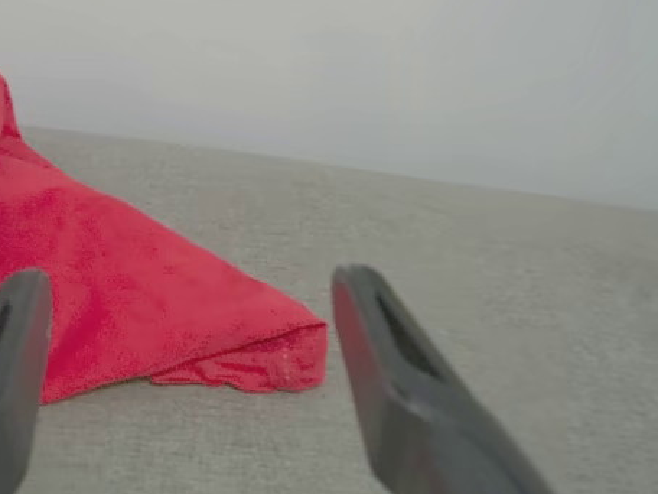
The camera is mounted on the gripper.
Prompt: Compute the depth of the point at (655, 327) in camera coordinates.
Response: 37.1 cm

Prompt: I need to know: is the point at (641, 311) nearer the camera than the point at (575, 454) is? Reply YES or NO.
Response: NO

Prompt: What's the range from the camera to the point at (32, 33)?
Response: 52.0 cm

